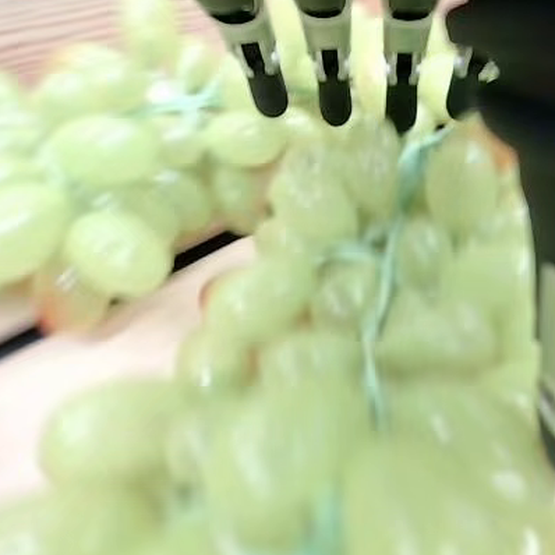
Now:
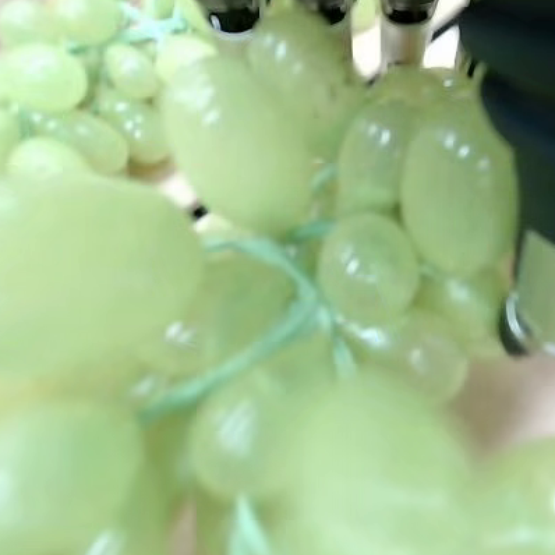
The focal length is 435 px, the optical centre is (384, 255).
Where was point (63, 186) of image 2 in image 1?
moved
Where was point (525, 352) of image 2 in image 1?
on the gripper
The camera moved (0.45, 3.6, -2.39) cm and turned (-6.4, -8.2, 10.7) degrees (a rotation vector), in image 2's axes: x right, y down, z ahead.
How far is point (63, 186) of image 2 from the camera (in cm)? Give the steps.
Same point in image 1: it moved, so can't triangulate
Depth ~ 8.6 cm
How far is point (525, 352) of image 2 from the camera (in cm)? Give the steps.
Same point in image 1: it moves with the camera, so can't triangulate
Depth ~ 10.0 cm
